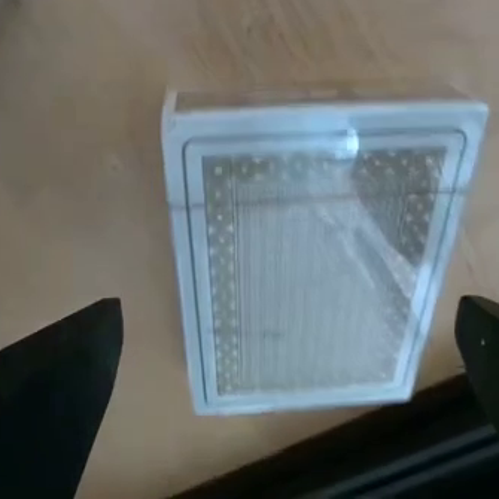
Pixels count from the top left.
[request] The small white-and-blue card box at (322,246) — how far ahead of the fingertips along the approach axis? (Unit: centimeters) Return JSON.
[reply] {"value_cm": 1.4}
